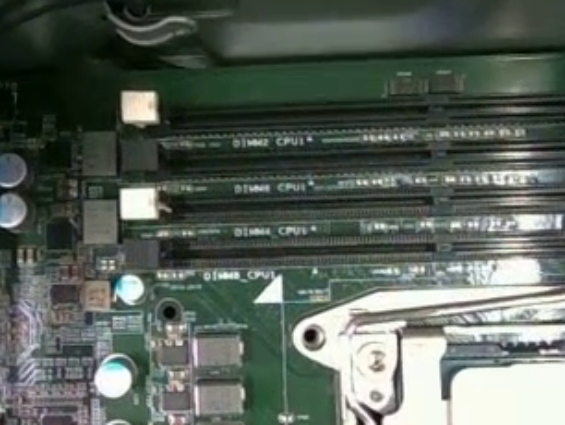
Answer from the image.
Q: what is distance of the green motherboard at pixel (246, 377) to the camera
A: The green motherboard at pixel (246, 377) sits about 164 millimetres away.
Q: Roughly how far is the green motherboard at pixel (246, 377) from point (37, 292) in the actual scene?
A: Estimated: 51 millimetres.
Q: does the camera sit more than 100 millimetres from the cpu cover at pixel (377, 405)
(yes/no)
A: yes
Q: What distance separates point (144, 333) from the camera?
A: It's about 163 millimetres away.
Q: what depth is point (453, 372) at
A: Somewhere near 162 millimetres.
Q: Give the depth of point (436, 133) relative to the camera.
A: It's roughly 170 millimetres from the lens.
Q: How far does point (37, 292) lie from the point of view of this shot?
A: It's about 162 millimetres away.
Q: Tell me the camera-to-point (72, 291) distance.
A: The camera is 162 millimetres from point (72, 291).
